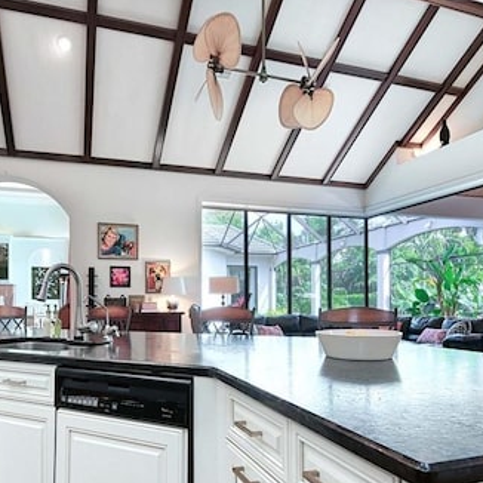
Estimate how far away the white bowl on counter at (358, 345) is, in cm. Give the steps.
Edges: (317, 339), (401, 339)
Real size: about 26.5 cm
Apparent size = 401 - 317 = 84 px
Focal length: about 450 px
Depth = focal length * real size / apparent size = 450 * 26.5 / 84 = 142.0 cm
